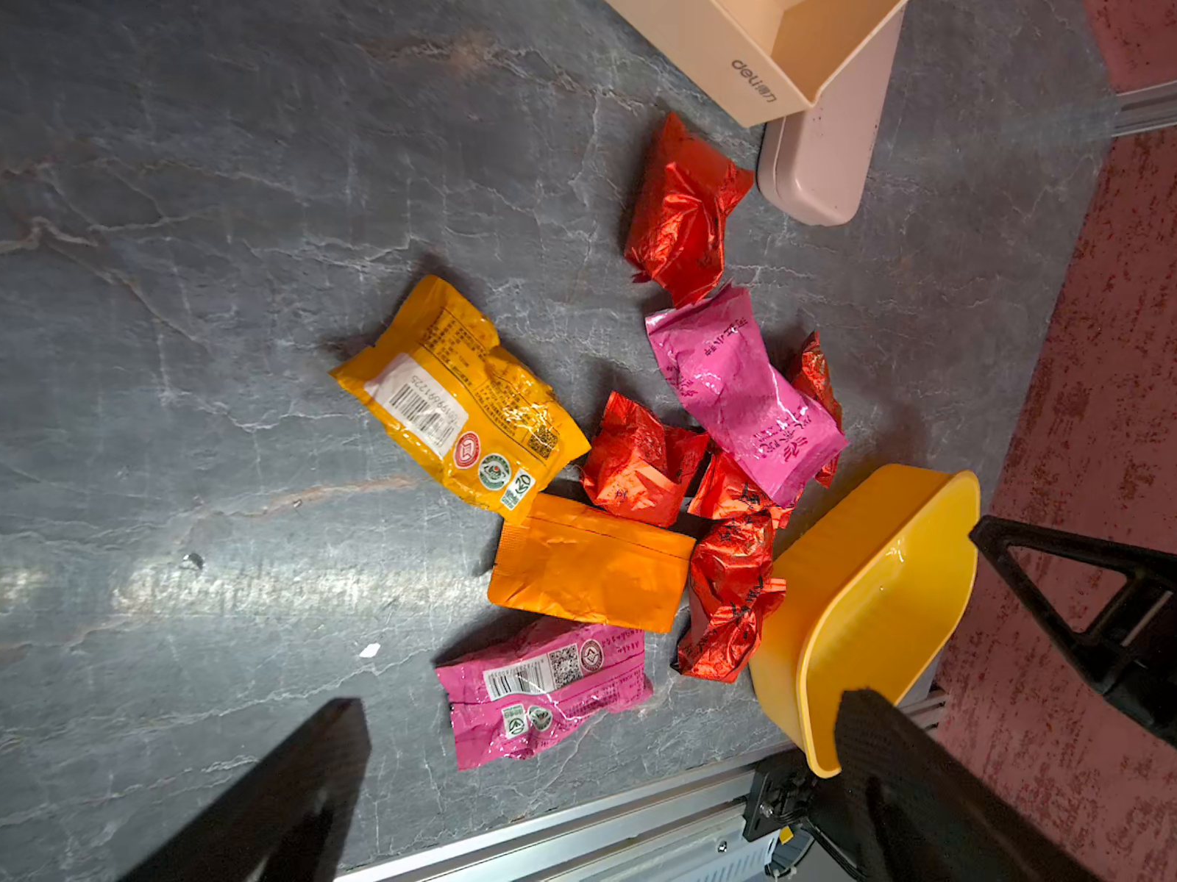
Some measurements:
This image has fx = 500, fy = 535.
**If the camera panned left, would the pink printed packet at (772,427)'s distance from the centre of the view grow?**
yes

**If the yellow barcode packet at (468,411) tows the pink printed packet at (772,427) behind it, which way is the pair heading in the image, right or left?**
left

